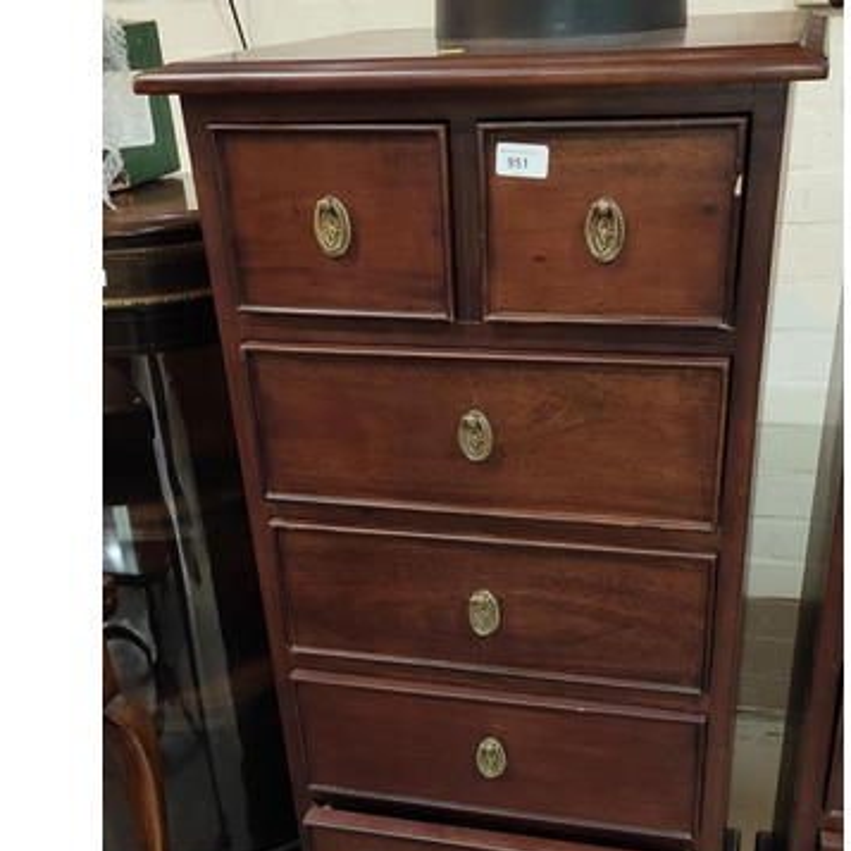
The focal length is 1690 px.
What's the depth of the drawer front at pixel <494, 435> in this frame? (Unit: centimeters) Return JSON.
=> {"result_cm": 142.5}
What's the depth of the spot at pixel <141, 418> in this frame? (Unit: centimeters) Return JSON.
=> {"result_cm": 177.2}
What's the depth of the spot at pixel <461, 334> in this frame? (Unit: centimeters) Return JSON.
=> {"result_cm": 139.4}
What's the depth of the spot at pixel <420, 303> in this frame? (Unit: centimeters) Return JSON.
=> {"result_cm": 138.7}
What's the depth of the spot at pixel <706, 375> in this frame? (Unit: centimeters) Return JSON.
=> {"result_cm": 135.7}
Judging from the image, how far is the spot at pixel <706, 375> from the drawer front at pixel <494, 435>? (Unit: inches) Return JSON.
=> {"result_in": 7.4}
